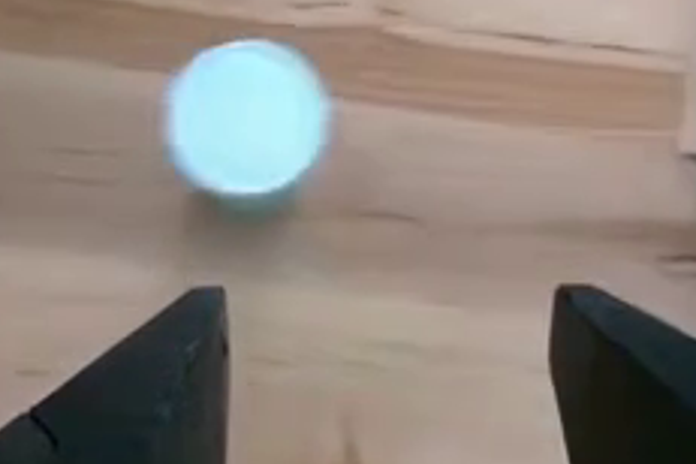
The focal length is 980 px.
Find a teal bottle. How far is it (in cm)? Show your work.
Location: (242, 116)
Opposite edges: (247, 40), (247, 206)
Span in the image = 206 − 40 = 166 px
Real span ≈ 2.8 cm
Depth = focal length × real span / span in the image = 980 × 2.8 / 166 = 16.5 cm
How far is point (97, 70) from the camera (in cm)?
22.7
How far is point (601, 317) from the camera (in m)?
0.095
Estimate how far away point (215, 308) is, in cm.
9.8
